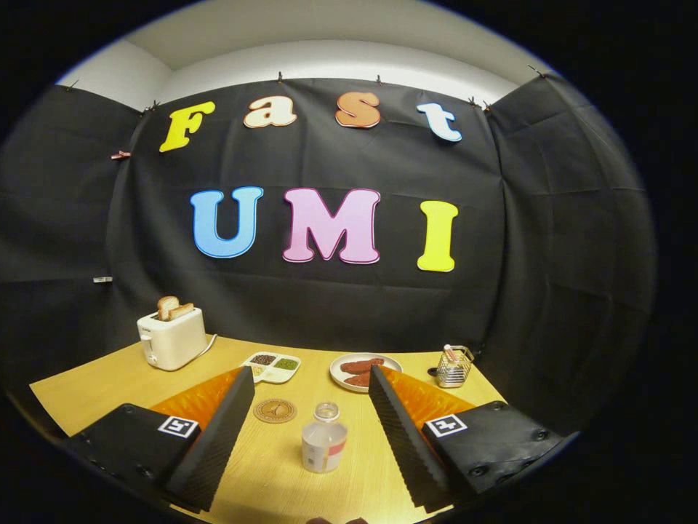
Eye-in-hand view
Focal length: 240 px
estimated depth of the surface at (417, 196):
0.875 metres
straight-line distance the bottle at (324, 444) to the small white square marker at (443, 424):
0.236 metres
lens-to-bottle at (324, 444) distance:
0.203 metres
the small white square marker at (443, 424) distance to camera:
0.063 metres
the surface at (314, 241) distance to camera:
0.843 metres
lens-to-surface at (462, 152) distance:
0.894 metres
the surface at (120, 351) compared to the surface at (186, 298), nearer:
The surface at (120, 351)
